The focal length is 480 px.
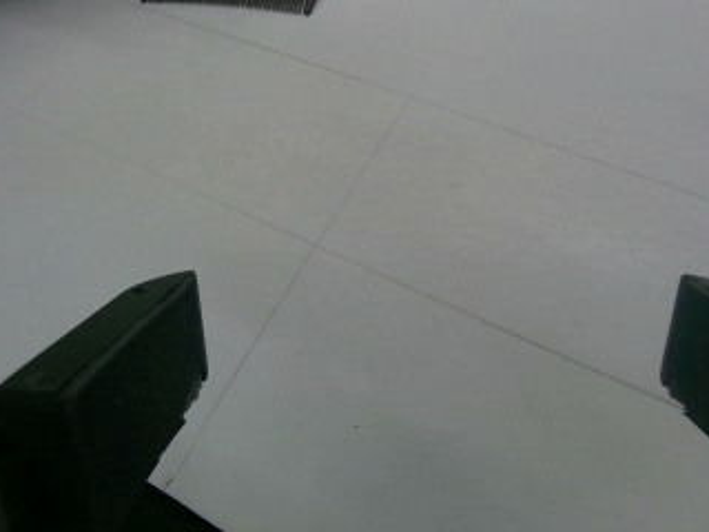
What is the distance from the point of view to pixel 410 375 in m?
0.18

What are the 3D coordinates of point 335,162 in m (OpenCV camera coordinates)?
(-0.008, -0.049, 0.228)

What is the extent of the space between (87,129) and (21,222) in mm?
57

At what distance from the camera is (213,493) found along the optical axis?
0.572ft

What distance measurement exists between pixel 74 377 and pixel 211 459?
0.428 feet

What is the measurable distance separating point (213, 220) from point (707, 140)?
23.0 cm

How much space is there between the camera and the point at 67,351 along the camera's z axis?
69 millimetres

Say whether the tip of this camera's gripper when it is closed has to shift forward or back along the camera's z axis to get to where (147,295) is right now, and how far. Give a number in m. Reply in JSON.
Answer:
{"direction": "back", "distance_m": 0.026}

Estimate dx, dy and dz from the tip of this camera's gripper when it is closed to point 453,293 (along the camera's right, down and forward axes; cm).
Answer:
(2.4, 0.5, 8.3)

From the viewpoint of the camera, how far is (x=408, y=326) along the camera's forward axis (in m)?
0.19

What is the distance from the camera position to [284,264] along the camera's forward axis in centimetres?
20.9

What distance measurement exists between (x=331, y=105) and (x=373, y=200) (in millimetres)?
61

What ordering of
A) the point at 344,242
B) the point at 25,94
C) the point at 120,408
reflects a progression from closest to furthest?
the point at 120,408 < the point at 344,242 < the point at 25,94

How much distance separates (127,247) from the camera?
222 millimetres

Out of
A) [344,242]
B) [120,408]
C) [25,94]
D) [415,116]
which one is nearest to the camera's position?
[120,408]

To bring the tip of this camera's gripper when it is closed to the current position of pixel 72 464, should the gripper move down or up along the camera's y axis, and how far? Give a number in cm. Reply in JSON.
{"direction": "down", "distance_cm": 1.8}

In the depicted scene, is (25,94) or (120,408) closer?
(120,408)

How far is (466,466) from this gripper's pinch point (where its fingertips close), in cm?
8.8

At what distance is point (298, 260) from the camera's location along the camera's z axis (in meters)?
0.21

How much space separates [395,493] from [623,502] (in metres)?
0.08

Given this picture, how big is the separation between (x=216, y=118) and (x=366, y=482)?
185 mm

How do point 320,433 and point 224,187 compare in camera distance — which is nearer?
point 320,433

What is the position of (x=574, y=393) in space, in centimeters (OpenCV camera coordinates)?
(8.2, 4.7, 17.3)

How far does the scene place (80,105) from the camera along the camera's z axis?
26.3cm

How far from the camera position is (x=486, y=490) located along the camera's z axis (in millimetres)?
163

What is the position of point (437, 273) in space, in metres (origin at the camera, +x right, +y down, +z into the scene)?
(0.035, 0.003, 0.199)

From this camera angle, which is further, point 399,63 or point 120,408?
point 399,63
